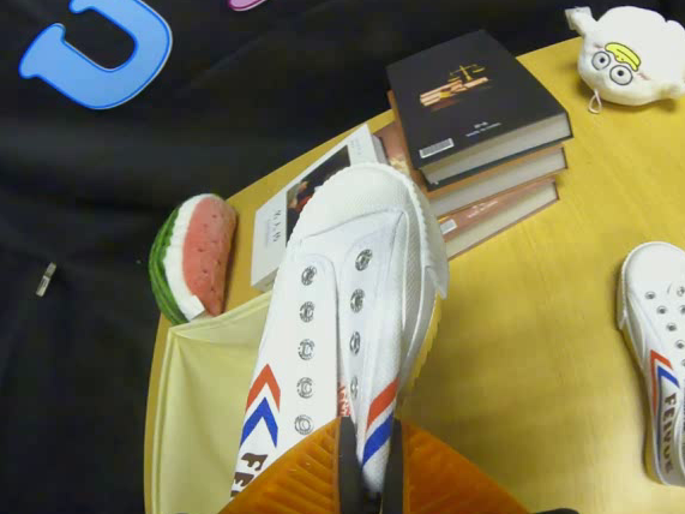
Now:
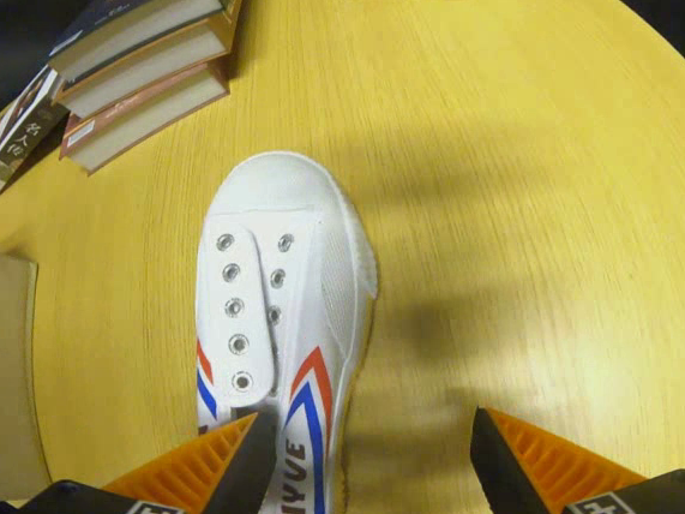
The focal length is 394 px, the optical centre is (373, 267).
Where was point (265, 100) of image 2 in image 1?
[592, 205]
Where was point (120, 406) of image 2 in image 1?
[532, 440]
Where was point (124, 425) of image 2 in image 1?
[535, 454]
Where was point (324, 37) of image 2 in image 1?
[605, 153]
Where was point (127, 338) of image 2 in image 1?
[538, 385]
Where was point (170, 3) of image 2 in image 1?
[533, 129]
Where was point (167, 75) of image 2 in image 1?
[519, 184]
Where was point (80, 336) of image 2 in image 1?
[477, 394]
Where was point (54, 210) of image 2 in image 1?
hidden
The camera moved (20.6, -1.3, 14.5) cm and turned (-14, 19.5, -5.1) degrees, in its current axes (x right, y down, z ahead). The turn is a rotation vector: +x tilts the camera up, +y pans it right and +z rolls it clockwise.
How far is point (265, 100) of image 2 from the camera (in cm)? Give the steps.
Match in image 1: (592, 205)
Lens distortion: too large to triangulate
Depth: about 28.3 cm
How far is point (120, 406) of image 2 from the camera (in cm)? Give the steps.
Match in image 1: (532, 440)
Lens distortion: too large to triangulate
Depth: about 23.5 cm
